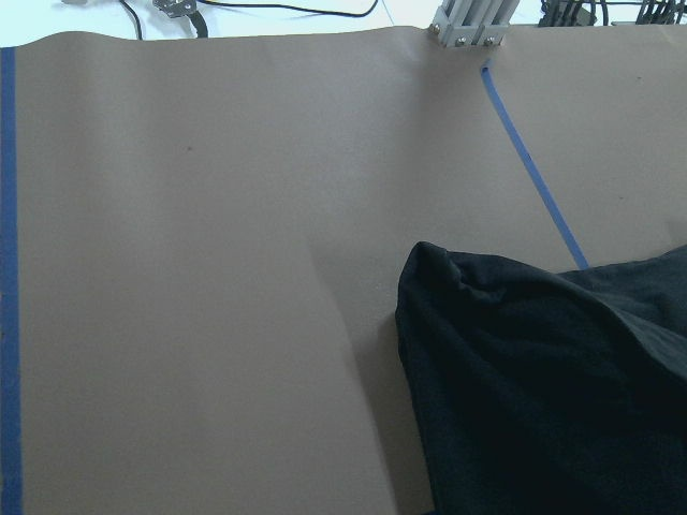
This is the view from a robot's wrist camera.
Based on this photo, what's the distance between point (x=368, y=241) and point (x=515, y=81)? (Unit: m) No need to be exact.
Somewhere around 0.24 metres.
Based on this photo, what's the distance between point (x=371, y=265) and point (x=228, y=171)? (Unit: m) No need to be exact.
Somewhere around 0.13 metres.
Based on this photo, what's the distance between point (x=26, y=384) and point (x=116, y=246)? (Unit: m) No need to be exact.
Somewhere around 0.10 metres.
